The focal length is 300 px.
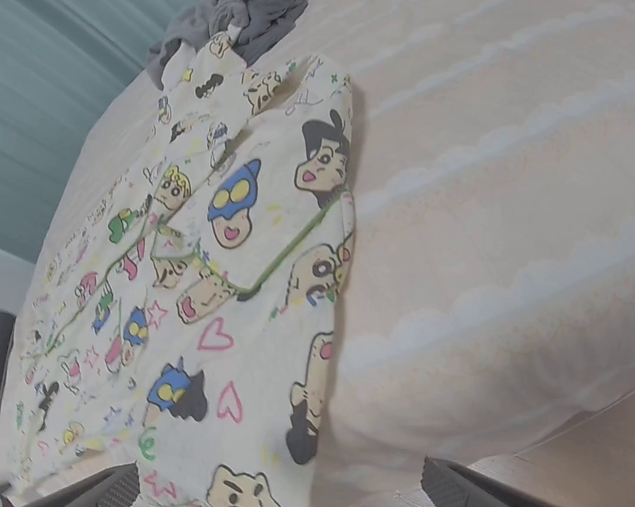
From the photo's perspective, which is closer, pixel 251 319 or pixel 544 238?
pixel 544 238

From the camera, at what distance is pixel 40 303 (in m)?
0.390

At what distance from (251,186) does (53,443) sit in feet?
1.145

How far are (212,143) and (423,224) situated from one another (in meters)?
0.228

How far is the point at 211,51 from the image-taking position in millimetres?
375

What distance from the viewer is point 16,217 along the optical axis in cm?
144.7

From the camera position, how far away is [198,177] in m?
0.278

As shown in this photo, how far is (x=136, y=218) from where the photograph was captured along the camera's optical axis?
321 mm

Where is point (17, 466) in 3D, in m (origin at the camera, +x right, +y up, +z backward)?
(-0.446, -0.298, -0.245)

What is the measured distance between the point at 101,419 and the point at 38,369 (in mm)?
212

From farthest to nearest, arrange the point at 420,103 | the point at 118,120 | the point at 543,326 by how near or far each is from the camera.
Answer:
1. the point at 118,120
2. the point at 420,103
3. the point at 543,326

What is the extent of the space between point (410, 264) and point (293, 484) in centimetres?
11.7

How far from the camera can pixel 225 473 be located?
0.127m

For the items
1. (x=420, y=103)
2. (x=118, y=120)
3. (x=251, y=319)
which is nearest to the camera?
(x=251, y=319)

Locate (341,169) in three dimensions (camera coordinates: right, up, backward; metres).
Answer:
(0.014, 0.048, -0.178)

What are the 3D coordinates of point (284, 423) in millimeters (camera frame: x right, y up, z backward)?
(-14, -81, -130)

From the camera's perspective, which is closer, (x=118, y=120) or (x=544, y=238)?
(x=544, y=238)

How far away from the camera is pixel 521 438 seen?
0.443 ft

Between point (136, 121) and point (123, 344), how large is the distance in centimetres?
61.4

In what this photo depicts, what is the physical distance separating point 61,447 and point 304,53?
0.506 m

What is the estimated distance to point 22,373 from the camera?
1.045 ft

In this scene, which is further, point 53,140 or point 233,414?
point 53,140

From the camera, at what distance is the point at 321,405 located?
0.134 metres
